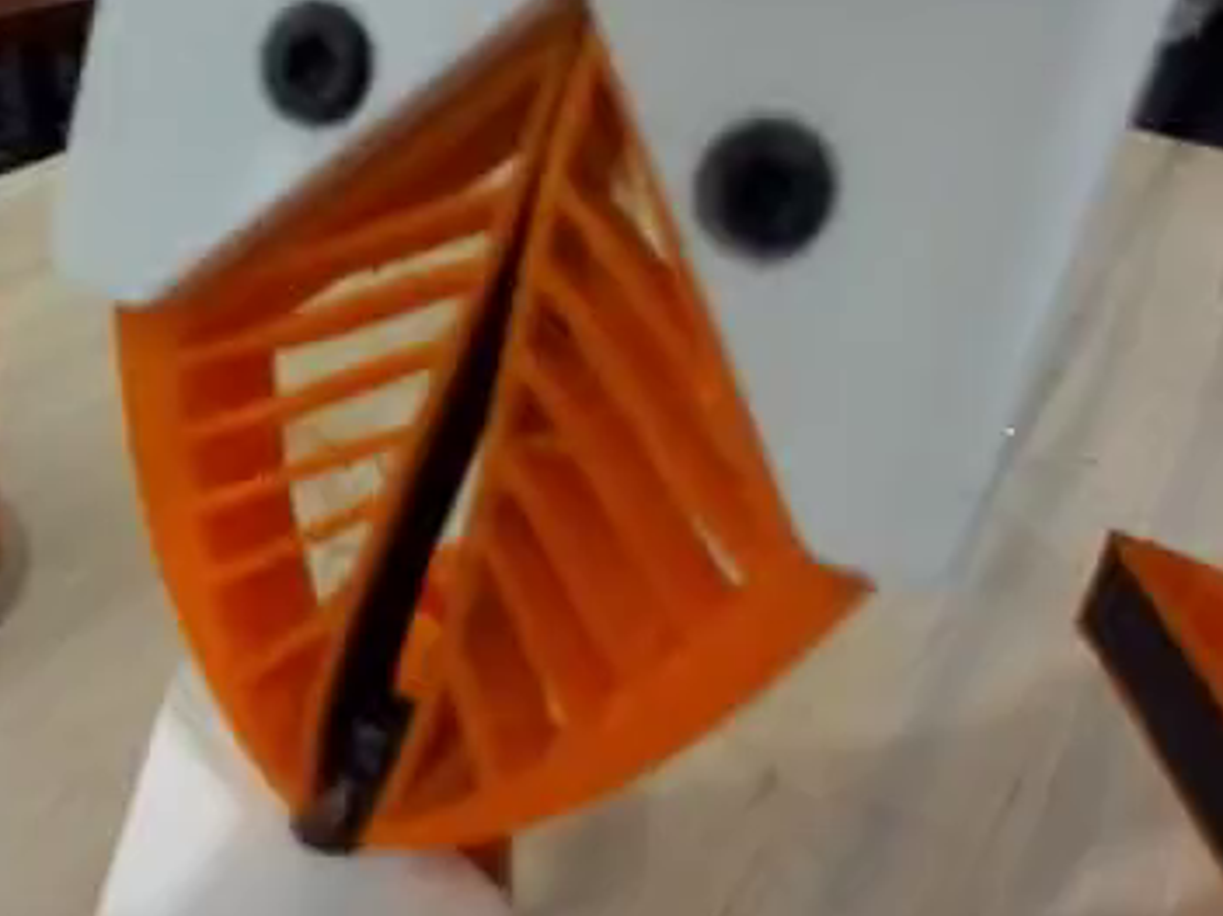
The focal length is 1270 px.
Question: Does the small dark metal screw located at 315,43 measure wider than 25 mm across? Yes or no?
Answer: no

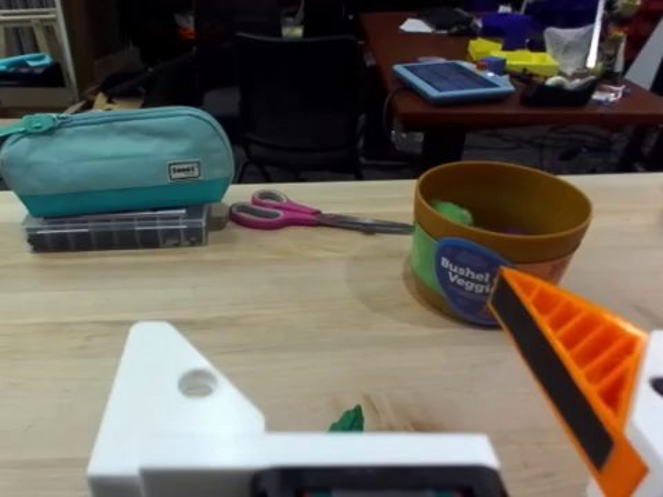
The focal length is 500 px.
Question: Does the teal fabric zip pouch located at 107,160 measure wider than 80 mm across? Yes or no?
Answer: yes

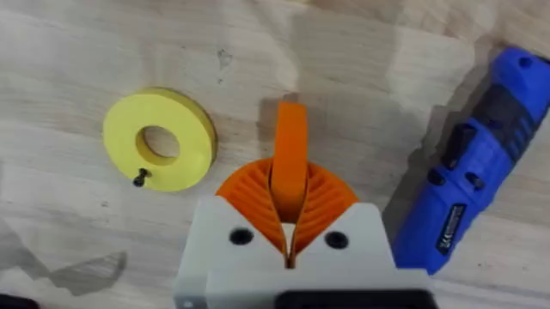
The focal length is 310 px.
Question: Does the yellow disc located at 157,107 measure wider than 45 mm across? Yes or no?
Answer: yes

